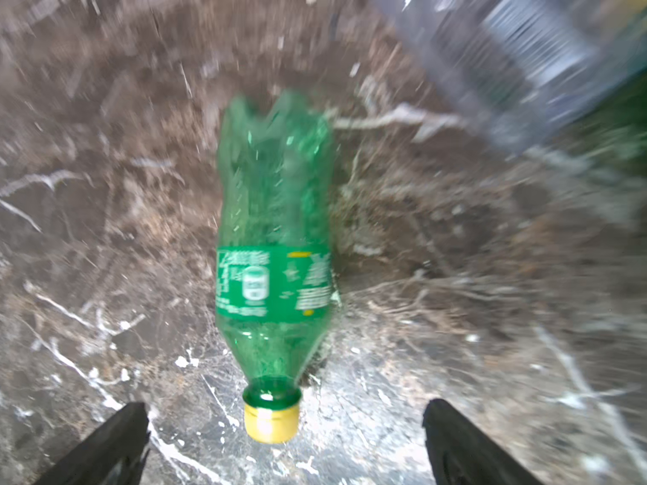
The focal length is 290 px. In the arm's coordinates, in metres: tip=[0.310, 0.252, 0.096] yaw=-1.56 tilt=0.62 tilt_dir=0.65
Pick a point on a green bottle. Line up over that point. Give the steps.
Green bottle: pixel (273, 275)
Spot straight below the gripper: (339, 344)
Gap right in the image ≈ -0.016 m
Gap up in the image ≈ 0.042 m
Image right, in the arm's axes = (cos(yaw), sin(yaw)) = (cos(-1.56), sin(-1.56)) = (0.011, -1.000)
Image up, in the arm's axes = (-sin(yaw), cos(yaw)) = (1.000, 0.011)
Move = gap right × image right + gap up × image up = -0.016 × (0.011, -1.000) + 0.042 × (1.000, 0.011) = (0.042, 0.016) m
Goal = tip + move = (0.310, 0.252) + (0.042, 0.016) = (0.352, 0.268) m
Distance to move = √(0.042² + 0.016²) = 0.045 m
Lined up to begin with (within 0.02 m)? 0.045 ≥ 0.02, so no
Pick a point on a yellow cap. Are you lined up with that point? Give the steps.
Yellow cap: pixel (270, 426)
Spot straight below the gripper: (339, 344)
Gap right in the image ≈ -0.024 m
Gap up in the image ≈ -0.029 m
Image right, in the arm's axes = (cos(yaw), sin(yaw)) = (cos(-1.56), sin(-1.56)) = (0.011, -1.000)
Image up, in the arm's axes = (-sin(yaw), cos(yaw)) = (1.000, 0.011)
Move = gap right × image right + gap up × image up = -0.024 × (0.011, -1.000) + (-0.029) × (1.000, 0.011) = (-0.029, 0.024) m
Goal = tip + move = (0.310, 0.252) + (-0.029, 0.024) = (0.281, 0.276) m
Distance to move = √((-0.029)² + 0.024²) = 0.038 m
Lined up (within 0.02 m)? 0.038 ≥ 0.02, so no
